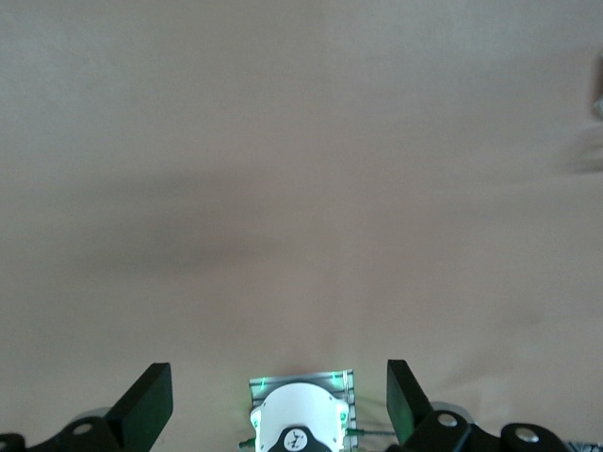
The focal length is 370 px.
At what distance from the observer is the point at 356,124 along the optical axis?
1.677ft

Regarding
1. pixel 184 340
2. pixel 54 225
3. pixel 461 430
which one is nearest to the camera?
pixel 461 430

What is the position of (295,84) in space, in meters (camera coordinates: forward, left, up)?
(0.490, 0.012, 0.196)

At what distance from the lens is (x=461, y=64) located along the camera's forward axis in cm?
48.7

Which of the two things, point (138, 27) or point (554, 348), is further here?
point (554, 348)

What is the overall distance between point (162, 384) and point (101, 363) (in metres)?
0.620

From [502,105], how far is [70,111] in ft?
1.961

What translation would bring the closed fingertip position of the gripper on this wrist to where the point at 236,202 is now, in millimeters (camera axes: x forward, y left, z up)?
(384, 91, 103)

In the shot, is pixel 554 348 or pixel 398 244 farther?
pixel 554 348

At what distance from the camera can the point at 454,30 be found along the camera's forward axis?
1.547 feet

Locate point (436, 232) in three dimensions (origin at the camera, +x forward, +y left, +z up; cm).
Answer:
(57.4, -20.8, -0.3)

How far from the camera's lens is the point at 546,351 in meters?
0.667

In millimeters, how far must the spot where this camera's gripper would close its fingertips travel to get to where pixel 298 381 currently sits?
557

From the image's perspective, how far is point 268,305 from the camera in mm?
614

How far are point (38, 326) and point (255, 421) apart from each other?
0.415 meters

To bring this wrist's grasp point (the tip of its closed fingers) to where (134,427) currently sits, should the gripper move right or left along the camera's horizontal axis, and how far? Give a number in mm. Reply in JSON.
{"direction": "left", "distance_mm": 45}

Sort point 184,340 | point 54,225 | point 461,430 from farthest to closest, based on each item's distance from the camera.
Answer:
point 184,340 → point 54,225 → point 461,430

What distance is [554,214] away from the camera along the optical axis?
0.569 metres

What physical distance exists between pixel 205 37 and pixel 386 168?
0.301m

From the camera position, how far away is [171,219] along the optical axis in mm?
554

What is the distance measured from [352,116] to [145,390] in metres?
0.453

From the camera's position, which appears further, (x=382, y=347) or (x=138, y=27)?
(x=382, y=347)

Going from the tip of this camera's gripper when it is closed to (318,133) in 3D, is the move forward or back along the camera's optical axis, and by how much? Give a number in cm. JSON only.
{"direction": "forward", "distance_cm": 35.0}

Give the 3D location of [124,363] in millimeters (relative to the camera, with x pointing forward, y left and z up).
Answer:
(650, 322, -238)

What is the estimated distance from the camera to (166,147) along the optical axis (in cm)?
51.5

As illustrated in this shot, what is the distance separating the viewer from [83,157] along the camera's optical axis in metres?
0.517

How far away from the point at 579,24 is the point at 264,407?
0.763 m
